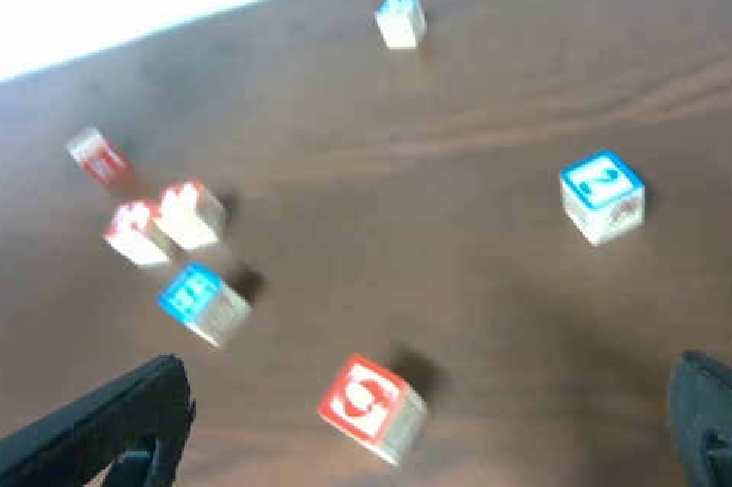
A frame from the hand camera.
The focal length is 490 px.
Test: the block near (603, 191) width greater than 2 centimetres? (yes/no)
yes
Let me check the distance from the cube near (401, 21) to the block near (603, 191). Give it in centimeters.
25.5 centimetres
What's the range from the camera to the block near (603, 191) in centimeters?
23.8 centimetres
